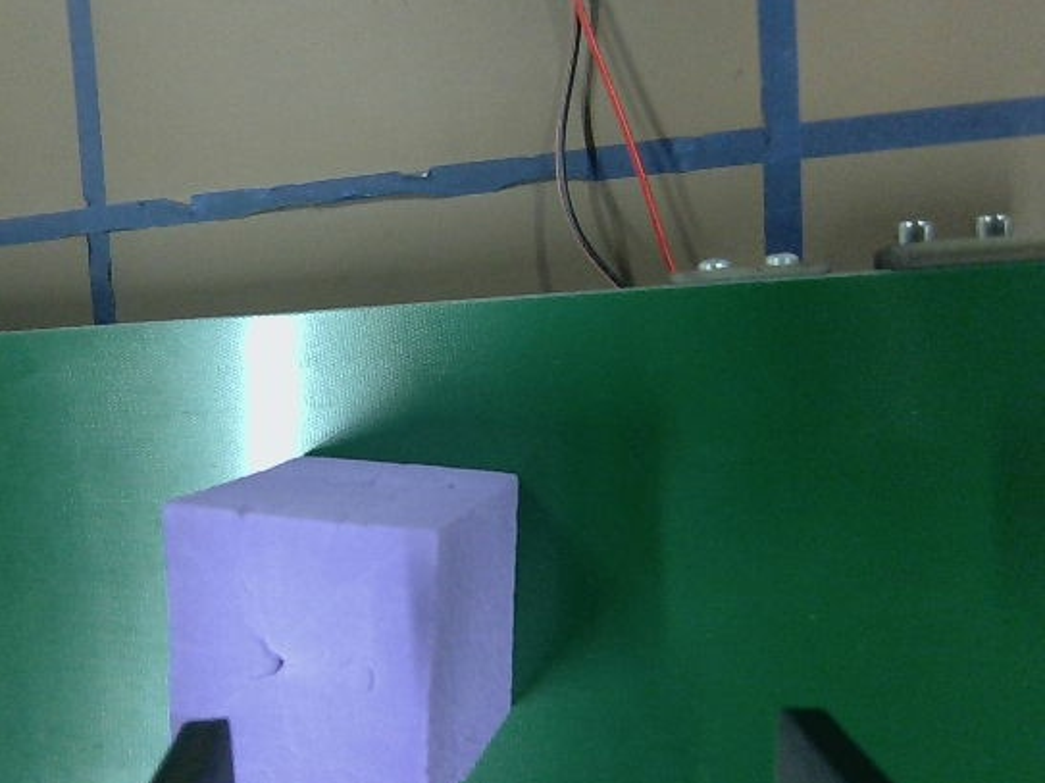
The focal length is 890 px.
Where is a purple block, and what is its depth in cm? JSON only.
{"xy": [343, 631], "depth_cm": 17.1}
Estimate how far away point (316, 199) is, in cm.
29.8
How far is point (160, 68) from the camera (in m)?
0.312
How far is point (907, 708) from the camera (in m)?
0.194
